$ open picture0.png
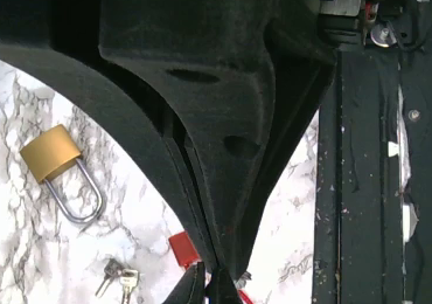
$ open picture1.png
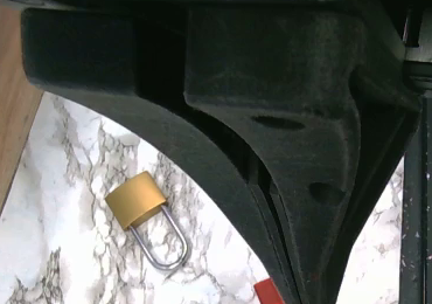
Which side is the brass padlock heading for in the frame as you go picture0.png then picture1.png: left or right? right
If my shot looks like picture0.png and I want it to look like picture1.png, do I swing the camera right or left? left
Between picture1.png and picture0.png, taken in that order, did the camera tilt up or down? down
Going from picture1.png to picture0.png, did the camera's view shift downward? yes
